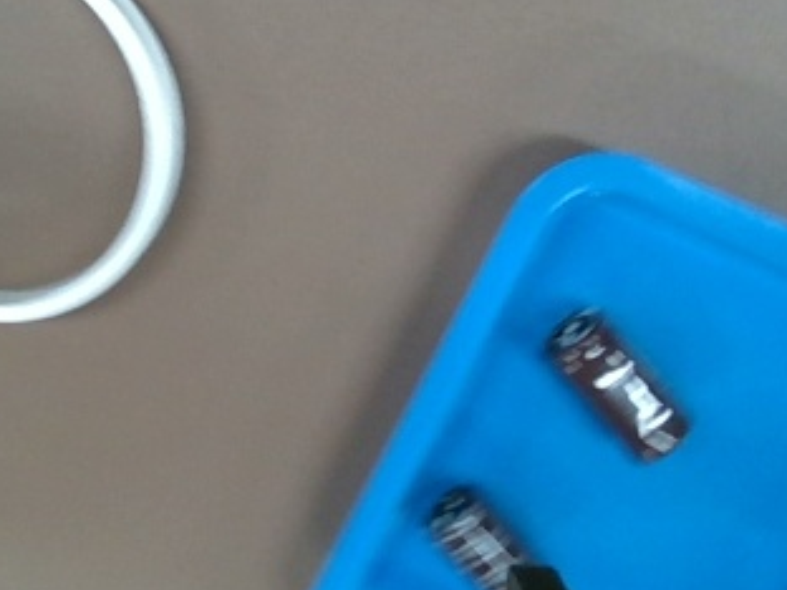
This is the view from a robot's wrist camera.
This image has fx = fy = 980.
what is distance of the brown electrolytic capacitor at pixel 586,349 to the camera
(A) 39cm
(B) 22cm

(A)

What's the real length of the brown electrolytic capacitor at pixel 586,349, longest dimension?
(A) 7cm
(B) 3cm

(A)

